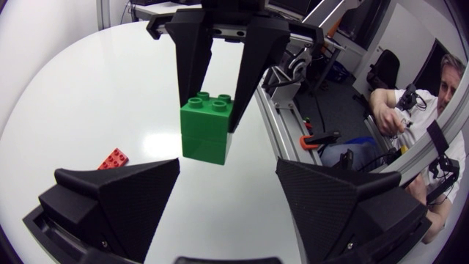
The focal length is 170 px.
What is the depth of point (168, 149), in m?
0.281
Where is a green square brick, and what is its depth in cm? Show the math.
Pixel: (206, 112)
Opposite edges: (180, 112), (228, 119)
Size in the image = sqrt((228 - 180)^2 + (119 - 112)^2) = 49 px
Physical size: about 3.0 cm
Depth = focal length * physical size / size in the image = 170 * 3.0 / 49 = 10.4 cm
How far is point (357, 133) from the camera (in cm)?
151.5
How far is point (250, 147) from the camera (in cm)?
32.0
